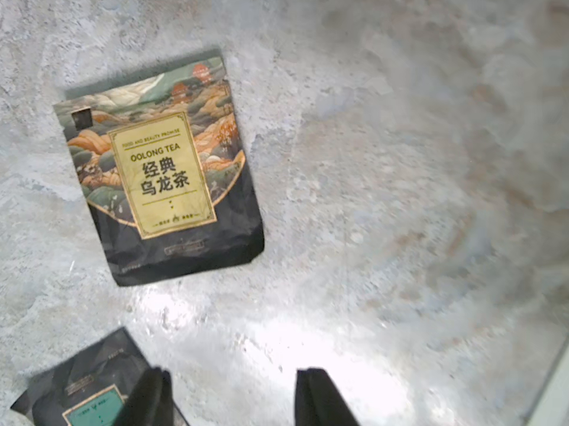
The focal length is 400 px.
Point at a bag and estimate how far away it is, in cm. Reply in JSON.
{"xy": [151, 133], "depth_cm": 17.8}
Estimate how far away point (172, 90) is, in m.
0.17
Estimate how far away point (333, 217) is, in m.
0.18
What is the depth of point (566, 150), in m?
0.16
